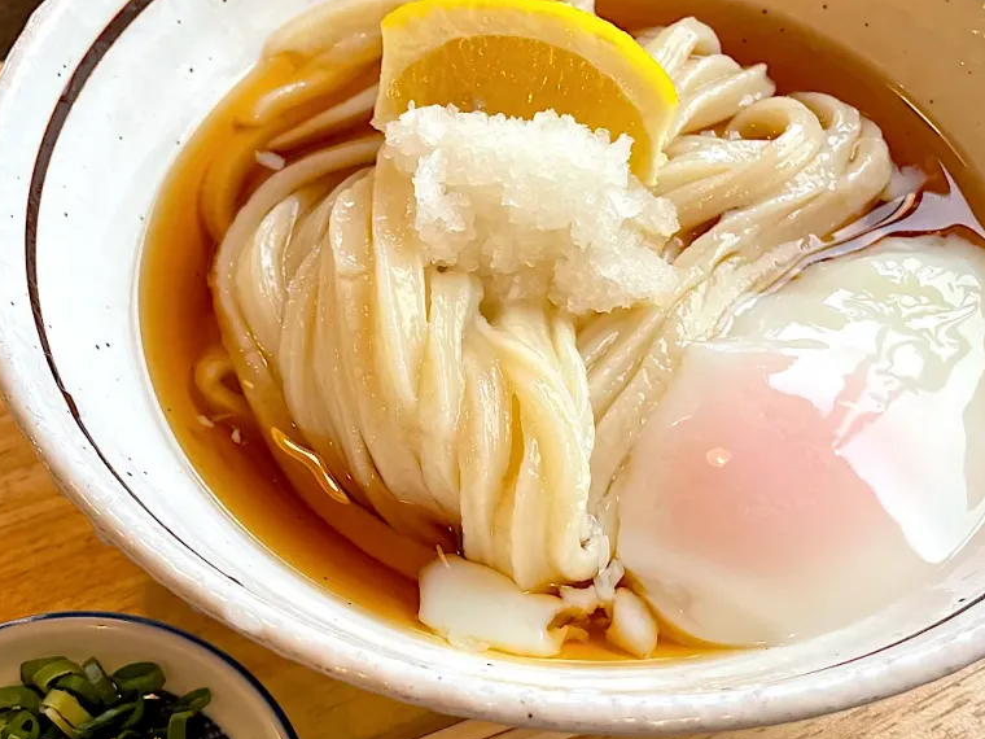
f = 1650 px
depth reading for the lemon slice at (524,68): 30.3 cm
